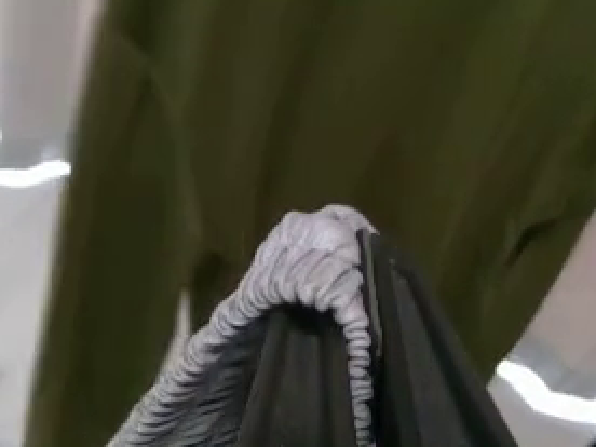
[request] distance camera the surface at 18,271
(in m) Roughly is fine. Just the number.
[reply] 1.25
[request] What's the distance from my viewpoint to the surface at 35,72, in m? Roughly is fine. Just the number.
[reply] 1.33
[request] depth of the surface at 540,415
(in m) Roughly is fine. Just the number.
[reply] 1.36
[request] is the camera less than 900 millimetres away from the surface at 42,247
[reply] No.
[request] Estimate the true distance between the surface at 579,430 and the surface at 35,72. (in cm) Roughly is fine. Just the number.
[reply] 126
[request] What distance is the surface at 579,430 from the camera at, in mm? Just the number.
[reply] 1358
